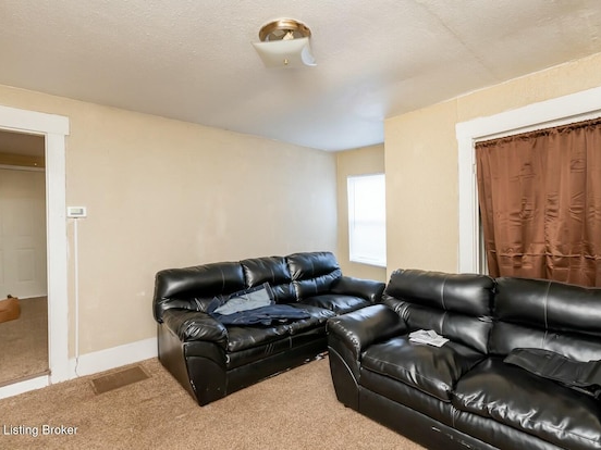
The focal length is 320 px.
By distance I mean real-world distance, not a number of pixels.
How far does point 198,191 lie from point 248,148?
0.88m

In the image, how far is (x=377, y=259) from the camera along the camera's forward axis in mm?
4696

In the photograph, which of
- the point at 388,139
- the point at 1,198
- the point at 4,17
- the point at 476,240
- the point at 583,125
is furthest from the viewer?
the point at 1,198

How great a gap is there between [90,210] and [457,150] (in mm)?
3348

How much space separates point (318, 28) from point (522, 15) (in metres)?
1.09

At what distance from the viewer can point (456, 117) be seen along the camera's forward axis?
284cm

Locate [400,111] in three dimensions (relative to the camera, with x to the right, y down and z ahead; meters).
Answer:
(1.00, -1.14, 3.18)

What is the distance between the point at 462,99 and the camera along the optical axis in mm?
2796

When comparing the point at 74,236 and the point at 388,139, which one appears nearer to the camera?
the point at 74,236

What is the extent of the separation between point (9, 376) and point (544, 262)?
4426 millimetres

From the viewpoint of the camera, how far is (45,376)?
106 inches

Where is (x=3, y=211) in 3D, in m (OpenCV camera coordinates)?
(-4.64, -0.21, 5.13)

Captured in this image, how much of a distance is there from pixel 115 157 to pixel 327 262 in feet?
8.44

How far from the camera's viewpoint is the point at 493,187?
262 cm

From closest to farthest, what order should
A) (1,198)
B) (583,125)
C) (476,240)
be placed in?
(583,125)
(476,240)
(1,198)

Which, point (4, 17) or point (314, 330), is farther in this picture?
point (314, 330)

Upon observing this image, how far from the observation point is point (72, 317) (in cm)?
284

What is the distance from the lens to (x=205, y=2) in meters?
1.56

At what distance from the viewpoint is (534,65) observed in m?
2.25

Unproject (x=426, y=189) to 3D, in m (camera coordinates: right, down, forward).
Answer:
(1.24, -0.35, 3.10)

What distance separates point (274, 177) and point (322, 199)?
959mm

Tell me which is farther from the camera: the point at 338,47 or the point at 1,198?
the point at 1,198

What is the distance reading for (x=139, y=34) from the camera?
1.82 metres
